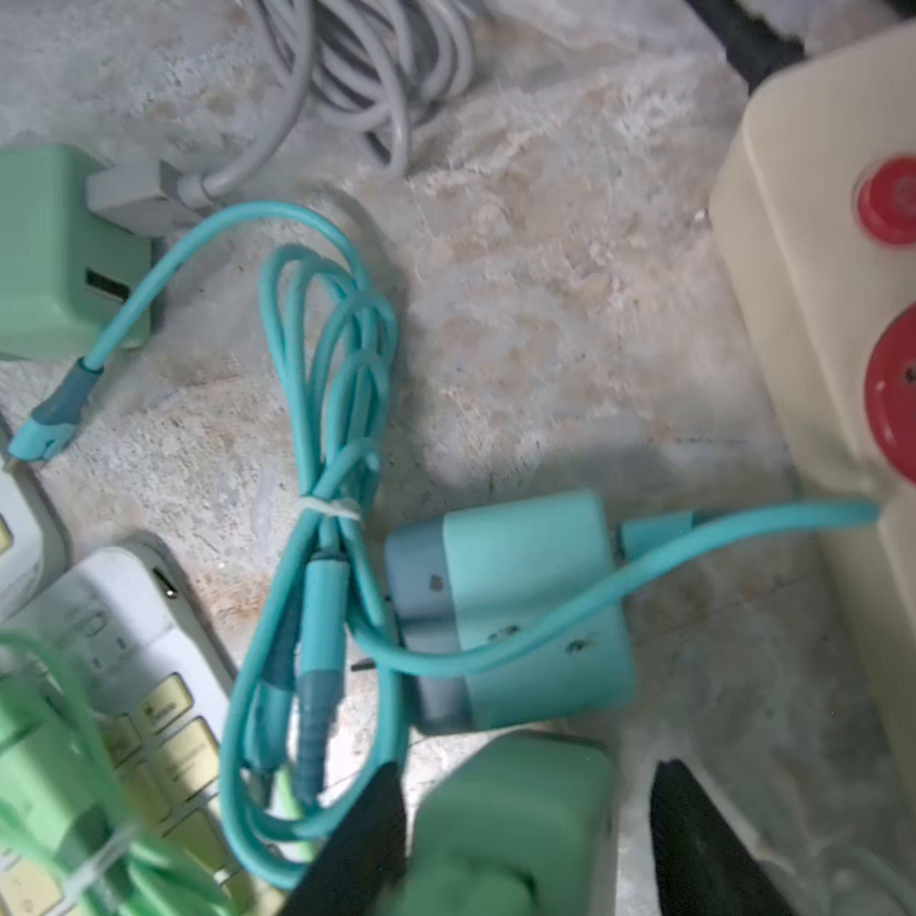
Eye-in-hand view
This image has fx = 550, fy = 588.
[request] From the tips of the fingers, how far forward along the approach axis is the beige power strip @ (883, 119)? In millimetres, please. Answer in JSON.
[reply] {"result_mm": 60}
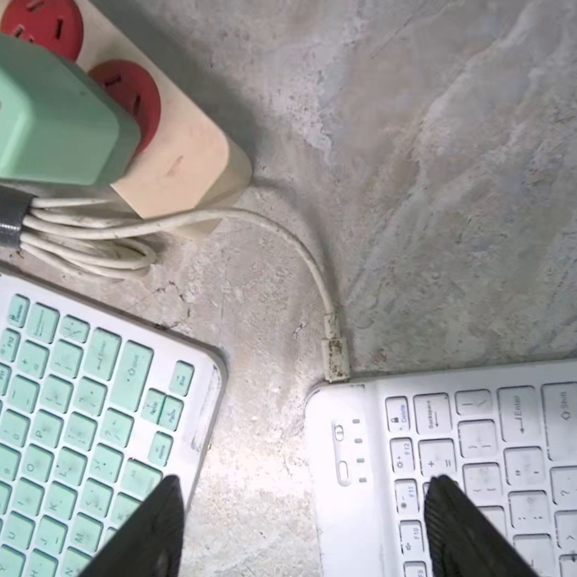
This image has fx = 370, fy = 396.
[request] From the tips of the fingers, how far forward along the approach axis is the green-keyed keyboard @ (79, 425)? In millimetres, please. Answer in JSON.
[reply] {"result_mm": 70}
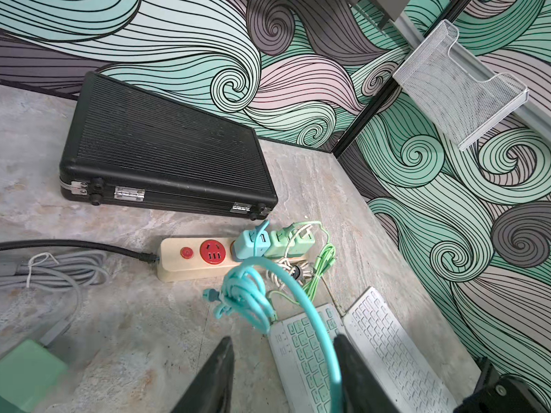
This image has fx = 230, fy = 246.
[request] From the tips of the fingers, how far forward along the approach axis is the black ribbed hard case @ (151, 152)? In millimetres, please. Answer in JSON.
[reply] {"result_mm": 265}
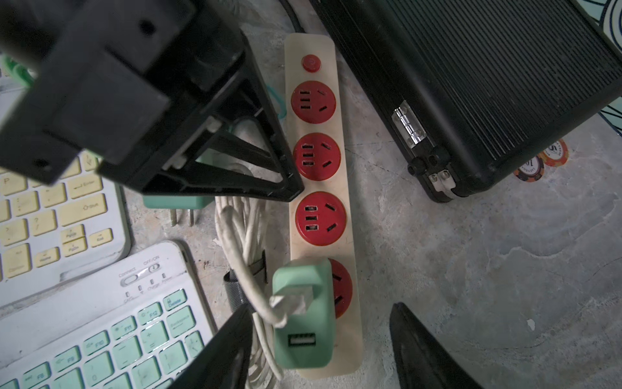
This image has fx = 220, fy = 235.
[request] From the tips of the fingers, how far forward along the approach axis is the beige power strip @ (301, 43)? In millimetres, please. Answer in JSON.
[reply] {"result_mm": 167}
